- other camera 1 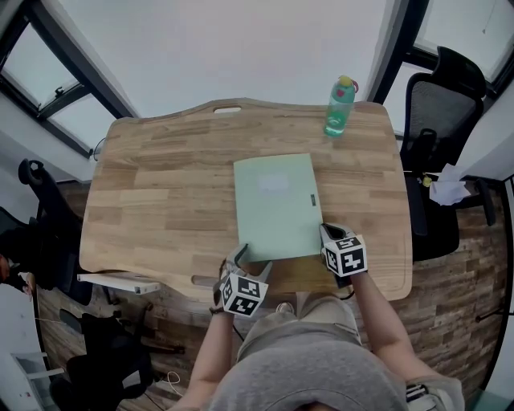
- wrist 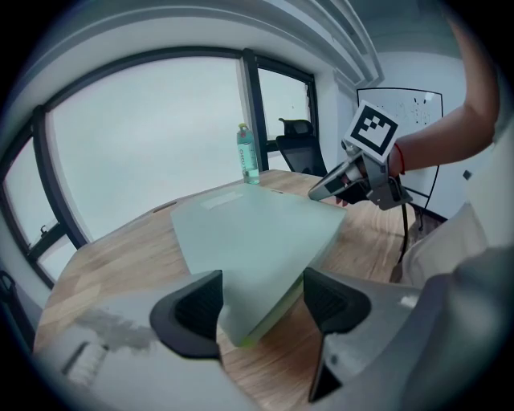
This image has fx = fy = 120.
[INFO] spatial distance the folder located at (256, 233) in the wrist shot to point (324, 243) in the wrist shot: 7.3 centimeters
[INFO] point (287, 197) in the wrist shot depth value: 25.2 centimeters
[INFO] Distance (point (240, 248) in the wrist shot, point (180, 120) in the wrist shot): 95.9 centimeters
